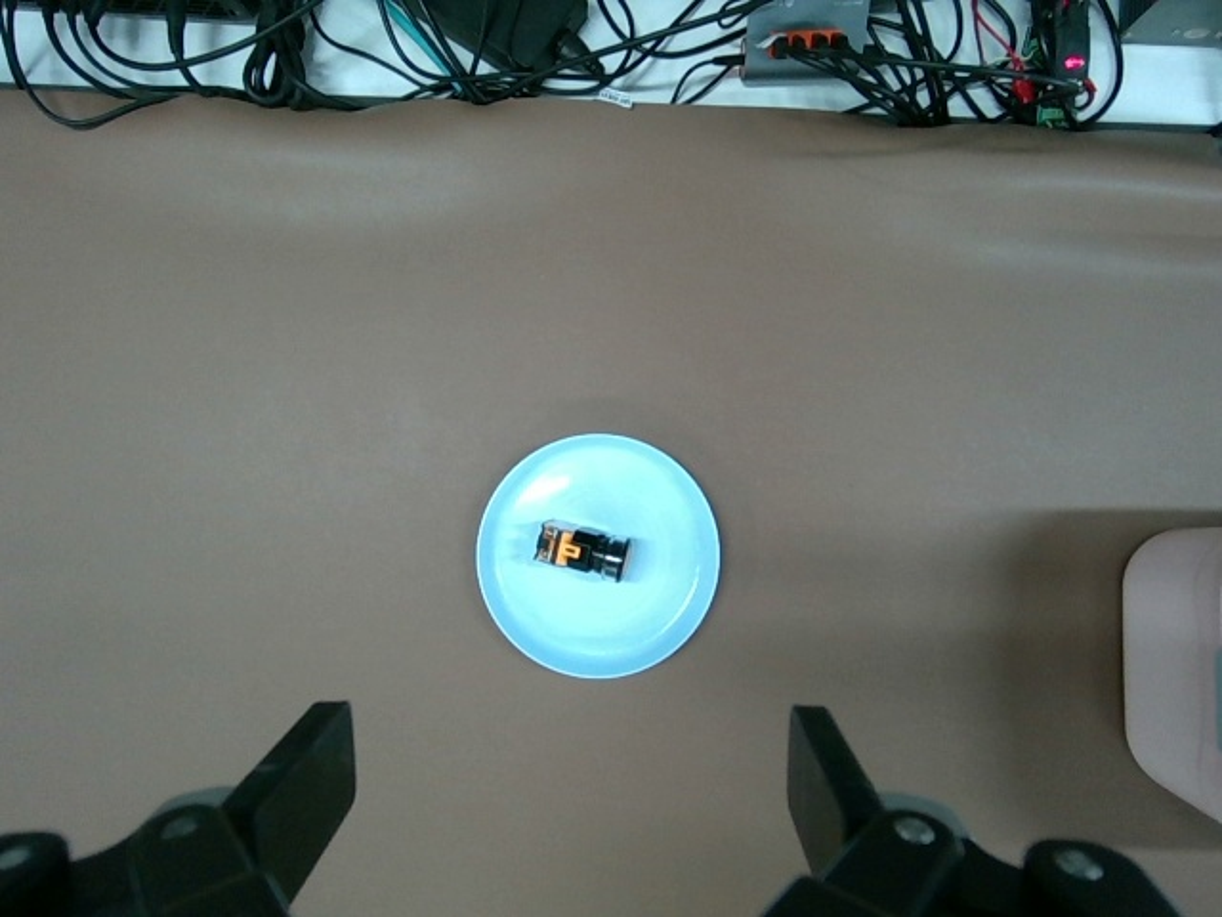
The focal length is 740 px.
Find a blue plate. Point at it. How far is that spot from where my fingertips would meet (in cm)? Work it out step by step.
Where the fingertips would meet: pixel (570, 746), depth ~ 16.4 cm
Blue plate: pixel (583, 625), depth ~ 57.7 cm
Ahead = object depth - fingertip depth = 57.7 - 16.4 = 41.3 cm
Right of the fingertips ~ -1.6 cm
Down from the fingertips ~ 6.1 cm
Straight-line distance = sqrt(ahead**2 + right**2 + down**2) = sqrt(41.3**2 + (-1.6)**2 + 6.1**2) = 41.8 cm
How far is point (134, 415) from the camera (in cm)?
59.4
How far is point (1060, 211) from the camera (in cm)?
59.0
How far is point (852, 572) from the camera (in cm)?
57.7
